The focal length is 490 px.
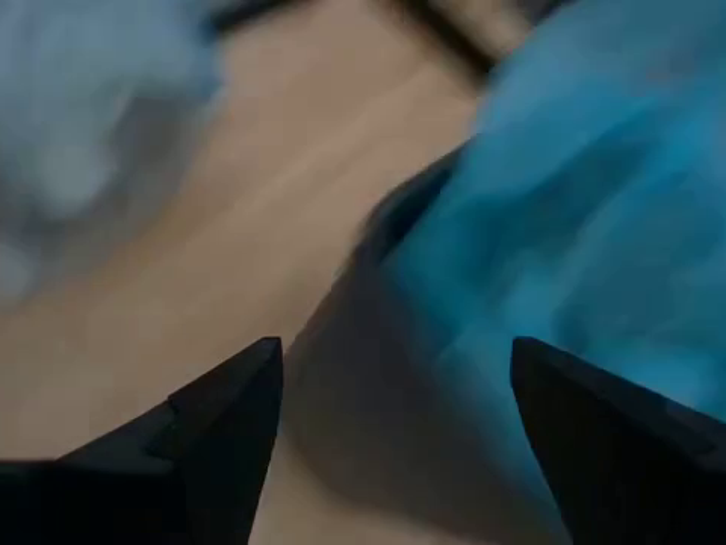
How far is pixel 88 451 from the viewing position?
0.201 ft

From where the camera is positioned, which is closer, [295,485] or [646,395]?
[646,395]

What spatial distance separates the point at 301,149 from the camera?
532mm

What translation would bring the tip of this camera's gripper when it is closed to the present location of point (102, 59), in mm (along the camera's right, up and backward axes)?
(-192, 169, -230)

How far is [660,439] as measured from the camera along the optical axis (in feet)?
0.210

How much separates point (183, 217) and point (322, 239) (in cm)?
13.5

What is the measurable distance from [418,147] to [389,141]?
3.8 cm

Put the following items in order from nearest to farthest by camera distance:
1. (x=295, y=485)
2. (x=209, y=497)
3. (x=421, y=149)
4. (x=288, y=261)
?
1. (x=209, y=497)
2. (x=295, y=485)
3. (x=288, y=261)
4. (x=421, y=149)

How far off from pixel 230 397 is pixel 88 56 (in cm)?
35.2

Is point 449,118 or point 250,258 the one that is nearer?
point 250,258

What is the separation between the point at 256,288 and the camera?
1.485ft

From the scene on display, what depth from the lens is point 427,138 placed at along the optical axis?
1.993ft

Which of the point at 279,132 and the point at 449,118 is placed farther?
the point at 449,118

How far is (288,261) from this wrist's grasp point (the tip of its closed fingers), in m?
0.376

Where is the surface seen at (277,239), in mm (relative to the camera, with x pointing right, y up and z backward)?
(-84, 32, -480)

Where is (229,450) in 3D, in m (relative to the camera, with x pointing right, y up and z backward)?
(-0.020, -0.027, -0.074)

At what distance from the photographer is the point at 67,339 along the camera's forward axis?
0.379m

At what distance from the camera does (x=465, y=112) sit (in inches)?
25.66

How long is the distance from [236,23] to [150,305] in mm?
354

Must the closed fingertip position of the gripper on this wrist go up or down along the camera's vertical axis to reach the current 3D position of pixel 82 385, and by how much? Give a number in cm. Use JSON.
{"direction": "down", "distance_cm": 6.7}

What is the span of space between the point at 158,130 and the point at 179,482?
0.411m

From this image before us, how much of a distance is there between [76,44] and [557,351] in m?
0.374

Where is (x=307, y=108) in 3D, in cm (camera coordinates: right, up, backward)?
(-6.3, 18.7, -55.7)

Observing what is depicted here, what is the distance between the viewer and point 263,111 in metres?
0.534

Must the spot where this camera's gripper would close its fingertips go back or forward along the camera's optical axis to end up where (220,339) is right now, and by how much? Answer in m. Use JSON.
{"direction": "forward", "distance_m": 0.313}

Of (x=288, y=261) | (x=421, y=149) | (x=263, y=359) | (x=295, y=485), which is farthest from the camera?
(x=421, y=149)

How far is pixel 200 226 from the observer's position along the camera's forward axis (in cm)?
45.7
